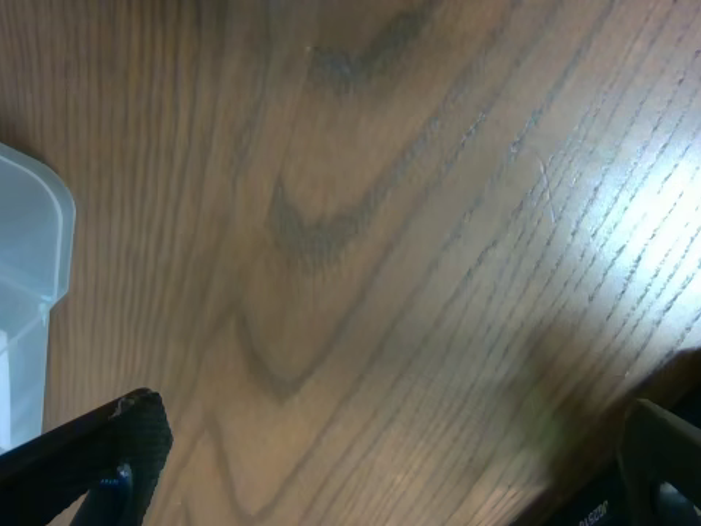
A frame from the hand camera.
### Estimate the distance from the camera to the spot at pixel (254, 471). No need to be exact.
About 0.30m.

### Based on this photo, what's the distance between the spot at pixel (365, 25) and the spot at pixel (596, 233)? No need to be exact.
They're about 0.12m apart.

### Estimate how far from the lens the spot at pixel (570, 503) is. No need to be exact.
Close to 0.25m.

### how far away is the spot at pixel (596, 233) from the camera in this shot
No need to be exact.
0.18m or so.

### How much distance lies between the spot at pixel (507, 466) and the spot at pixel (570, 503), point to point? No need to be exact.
The distance is about 0.04m.

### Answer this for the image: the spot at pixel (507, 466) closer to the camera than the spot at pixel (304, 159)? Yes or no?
no

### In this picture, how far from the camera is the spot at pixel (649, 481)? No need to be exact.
Roughly 0.08m from the viewpoint.

